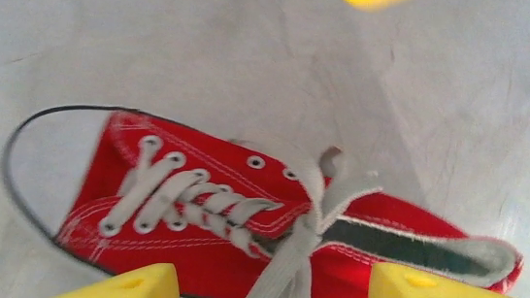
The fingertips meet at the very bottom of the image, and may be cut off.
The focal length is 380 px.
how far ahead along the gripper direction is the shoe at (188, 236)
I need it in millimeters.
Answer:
79 millimeters
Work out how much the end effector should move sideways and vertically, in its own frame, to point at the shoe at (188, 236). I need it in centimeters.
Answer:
left: 4.0 centimeters, down: 5.2 centimeters
